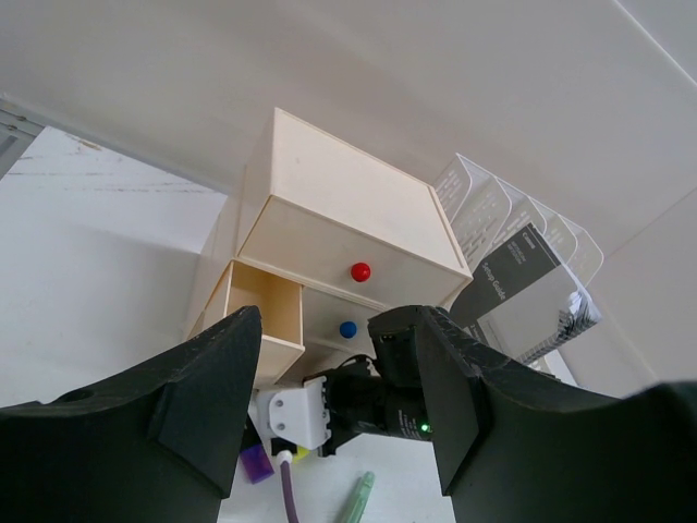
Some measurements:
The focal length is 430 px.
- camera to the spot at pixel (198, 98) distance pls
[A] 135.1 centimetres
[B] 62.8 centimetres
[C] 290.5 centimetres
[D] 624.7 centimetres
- B
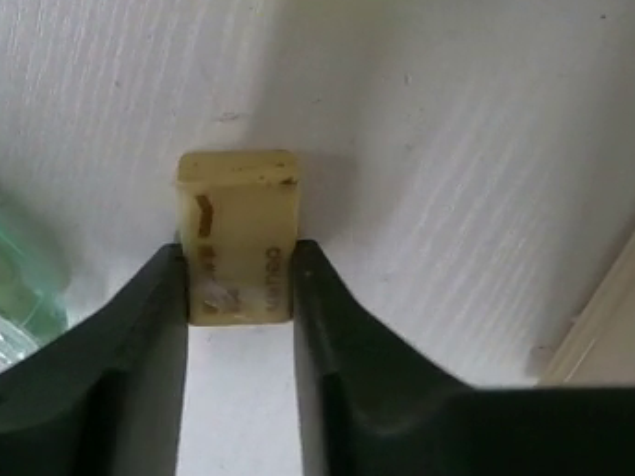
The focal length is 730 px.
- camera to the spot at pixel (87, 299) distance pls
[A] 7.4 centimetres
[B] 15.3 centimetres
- B
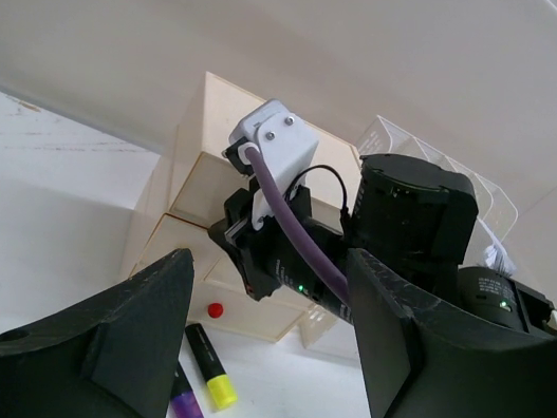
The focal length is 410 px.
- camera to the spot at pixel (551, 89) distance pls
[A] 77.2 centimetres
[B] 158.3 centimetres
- A
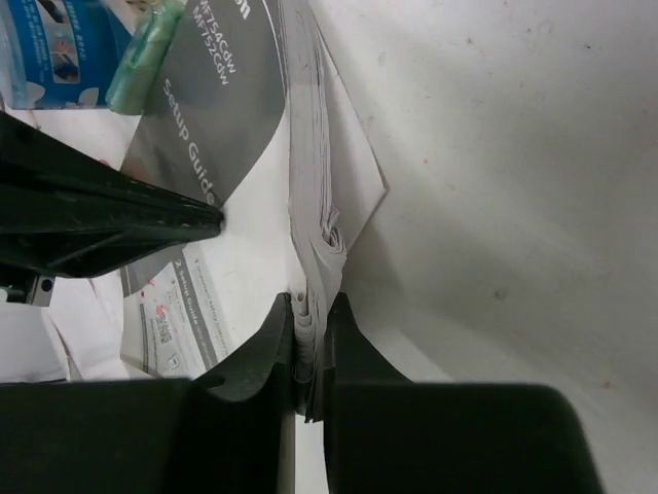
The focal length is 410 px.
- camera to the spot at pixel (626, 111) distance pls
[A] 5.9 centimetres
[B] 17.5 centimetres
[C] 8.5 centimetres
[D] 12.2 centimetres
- C
